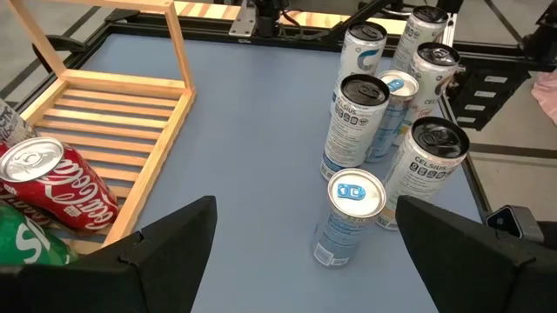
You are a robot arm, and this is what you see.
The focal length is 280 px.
Along the gripper's axis, how far is the black-topped can at x=432, y=151 ahead of the jaws? Tell me briefly.
Roughly 0.152 m ahead of the tips.
Check: the green can at x=30, y=246 lies to the left of the end effector? Yes or no?
yes
Give me the side offset to the black-topped can at x=432, y=151, measured from the fingertips. Tell me briefly.
My estimate is 0.130 m to the right.
The distance from the gripper fingertips to the red Coca-Cola can at x=49, y=177 is what? Tell me briefly.
I'd put it at 0.271 m.
Is moving up or moving down in the wrist cam view what aims the gripper at the green can at x=30, y=246? Tell me briefly.
Move the hand down.
